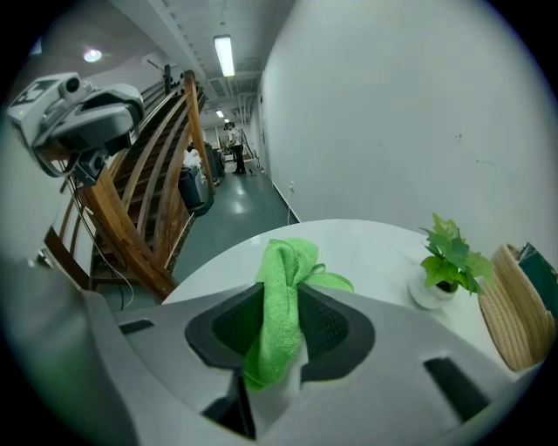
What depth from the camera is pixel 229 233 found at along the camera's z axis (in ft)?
4.727

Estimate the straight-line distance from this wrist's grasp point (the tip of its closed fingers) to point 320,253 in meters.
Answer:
0.113

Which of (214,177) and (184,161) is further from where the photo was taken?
(214,177)

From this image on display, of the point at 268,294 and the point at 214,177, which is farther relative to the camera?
the point at 214,177

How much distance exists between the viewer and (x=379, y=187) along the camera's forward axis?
15.96 inches

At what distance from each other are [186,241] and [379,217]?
1.739 m

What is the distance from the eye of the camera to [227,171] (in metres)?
3.929

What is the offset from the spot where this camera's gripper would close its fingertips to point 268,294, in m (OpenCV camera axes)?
(-0.002, 0.007, -0.009)

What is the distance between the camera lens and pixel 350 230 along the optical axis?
0.233 metres

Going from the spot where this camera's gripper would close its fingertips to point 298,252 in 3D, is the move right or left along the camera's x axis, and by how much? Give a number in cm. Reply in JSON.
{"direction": "right", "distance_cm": 2.4}

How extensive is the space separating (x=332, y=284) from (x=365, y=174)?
0.510 meters

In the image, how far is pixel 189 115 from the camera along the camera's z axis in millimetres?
1533

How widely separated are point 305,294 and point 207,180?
2461mm

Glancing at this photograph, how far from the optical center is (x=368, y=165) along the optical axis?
432mm

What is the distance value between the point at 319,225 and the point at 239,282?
17.7 centimetres

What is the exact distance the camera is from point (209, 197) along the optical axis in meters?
2.002

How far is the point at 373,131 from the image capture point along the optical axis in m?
0.358

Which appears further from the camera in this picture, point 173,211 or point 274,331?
point 173,211

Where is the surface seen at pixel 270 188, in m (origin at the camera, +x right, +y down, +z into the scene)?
(-0.195, -0.624, 2.533)

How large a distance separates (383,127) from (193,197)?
6.783ft

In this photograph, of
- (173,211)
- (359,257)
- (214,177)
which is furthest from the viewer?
(214,177)

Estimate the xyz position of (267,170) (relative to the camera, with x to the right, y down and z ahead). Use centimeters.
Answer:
(-31.1, -116.0, 292.0)

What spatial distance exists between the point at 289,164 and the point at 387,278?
1442 mm

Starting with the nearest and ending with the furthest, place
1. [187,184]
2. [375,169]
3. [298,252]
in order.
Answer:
[298,252]
[375,169]
[187,184]

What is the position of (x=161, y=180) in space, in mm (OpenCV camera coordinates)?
(-1271, -422, 1087)

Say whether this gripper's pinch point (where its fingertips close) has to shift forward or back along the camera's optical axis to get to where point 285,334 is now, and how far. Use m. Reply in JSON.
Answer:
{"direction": "back", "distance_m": 0.024}

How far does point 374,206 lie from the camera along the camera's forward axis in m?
0.446
